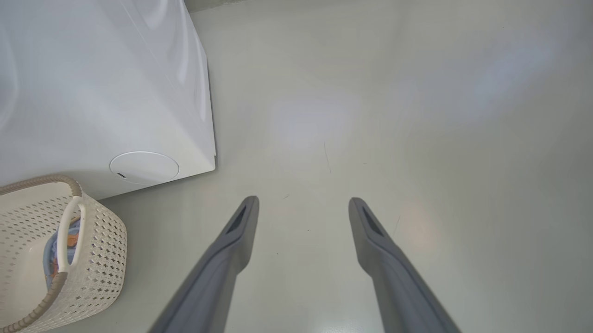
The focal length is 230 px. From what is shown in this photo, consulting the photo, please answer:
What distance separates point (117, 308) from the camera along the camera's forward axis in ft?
1.187

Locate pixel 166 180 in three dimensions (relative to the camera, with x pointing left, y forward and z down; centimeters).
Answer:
(25.0, 44.2, 3.0)

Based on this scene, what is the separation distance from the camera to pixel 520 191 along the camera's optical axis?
1.280ft

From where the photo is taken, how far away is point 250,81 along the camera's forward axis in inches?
23.97

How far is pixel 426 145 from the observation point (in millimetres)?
459

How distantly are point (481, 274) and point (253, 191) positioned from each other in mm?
394

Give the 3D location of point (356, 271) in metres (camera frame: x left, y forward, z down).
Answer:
(-0.096, 0.356, 0.166)

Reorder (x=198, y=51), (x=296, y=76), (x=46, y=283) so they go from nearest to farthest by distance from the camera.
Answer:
(x=46, y=283)
(x=198, y=51)
(x=296, y=76)

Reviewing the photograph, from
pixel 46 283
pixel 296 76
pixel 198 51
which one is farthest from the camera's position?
pixel 296 76

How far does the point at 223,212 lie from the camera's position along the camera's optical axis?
16.82 inches

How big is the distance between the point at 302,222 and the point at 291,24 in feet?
2.164

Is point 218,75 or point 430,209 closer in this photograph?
point 430,209

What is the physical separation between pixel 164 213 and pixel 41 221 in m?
0.225

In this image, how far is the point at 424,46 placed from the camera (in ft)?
2.045

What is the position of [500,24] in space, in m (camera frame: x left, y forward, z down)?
(-0.614, 0.649, -0.425)

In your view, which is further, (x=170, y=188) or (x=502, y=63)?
(x=502, y=63)

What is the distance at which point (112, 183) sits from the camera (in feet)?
1.334

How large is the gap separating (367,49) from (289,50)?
223 mm

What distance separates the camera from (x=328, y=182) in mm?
437

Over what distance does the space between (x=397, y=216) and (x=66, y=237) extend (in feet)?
1.573

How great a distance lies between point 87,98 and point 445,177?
0.557 metres

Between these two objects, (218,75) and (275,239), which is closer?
(275,239)

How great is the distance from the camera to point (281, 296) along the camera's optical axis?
350 mm
